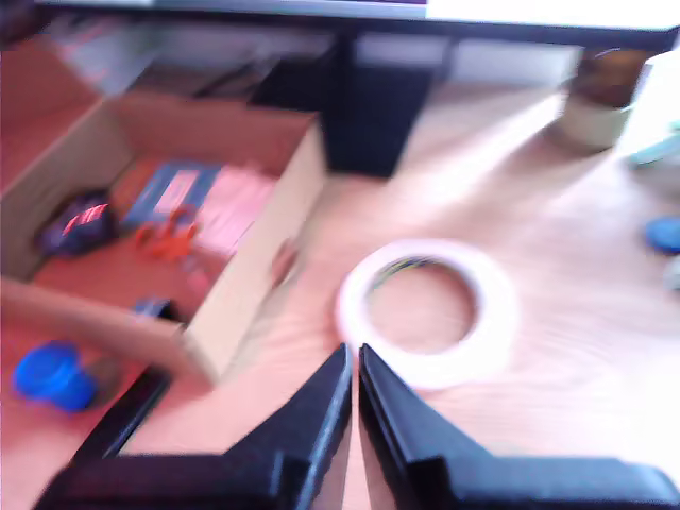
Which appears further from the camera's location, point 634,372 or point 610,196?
point 610,196

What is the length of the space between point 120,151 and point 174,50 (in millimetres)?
198

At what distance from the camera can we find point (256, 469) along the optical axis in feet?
0.183

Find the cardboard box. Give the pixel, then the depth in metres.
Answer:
(256, 267), 0.330 metres

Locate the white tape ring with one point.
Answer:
[427, 312]

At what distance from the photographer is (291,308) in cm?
35.4

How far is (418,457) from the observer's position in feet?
0.251

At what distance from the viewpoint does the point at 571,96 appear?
0.422 meters

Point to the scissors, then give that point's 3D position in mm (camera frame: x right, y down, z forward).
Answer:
[165,237], at (-152, -15, 407)

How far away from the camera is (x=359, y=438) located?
28.8 centimetres

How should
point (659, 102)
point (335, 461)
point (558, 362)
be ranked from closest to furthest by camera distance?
point (335, 461) < point (558, 362) < point (659, 102)

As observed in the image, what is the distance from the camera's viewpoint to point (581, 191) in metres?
0.404

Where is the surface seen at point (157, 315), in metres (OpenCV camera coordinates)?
(-0.128, 0.041, 0.329)

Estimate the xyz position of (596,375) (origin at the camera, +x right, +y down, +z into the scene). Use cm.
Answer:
(15.4, 7.4, 29.8)

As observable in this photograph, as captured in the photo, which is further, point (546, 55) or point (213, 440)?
point (546, 55)

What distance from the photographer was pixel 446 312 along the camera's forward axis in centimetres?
33.8

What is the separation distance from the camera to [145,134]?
1.494 ft

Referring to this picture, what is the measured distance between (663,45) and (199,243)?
0.362 m

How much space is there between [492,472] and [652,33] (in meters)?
0.355

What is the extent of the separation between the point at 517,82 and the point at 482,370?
33.9cm
